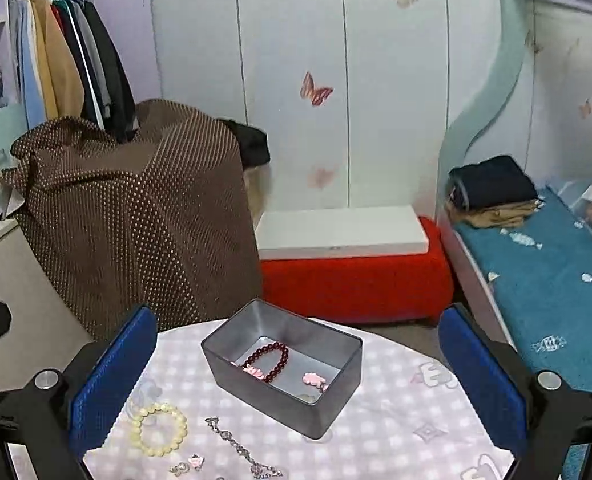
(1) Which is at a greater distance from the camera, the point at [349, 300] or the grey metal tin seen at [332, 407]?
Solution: The point at [349, 300] is more distant.
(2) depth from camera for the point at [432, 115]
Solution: Its depth is about 123.0 cm.
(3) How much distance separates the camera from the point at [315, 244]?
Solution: It's roughly 123.4 cm from the lens.
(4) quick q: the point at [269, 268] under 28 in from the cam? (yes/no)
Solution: no
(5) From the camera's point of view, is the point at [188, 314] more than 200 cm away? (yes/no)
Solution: no
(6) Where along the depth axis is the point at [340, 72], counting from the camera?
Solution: Depth: 119.5 cm.
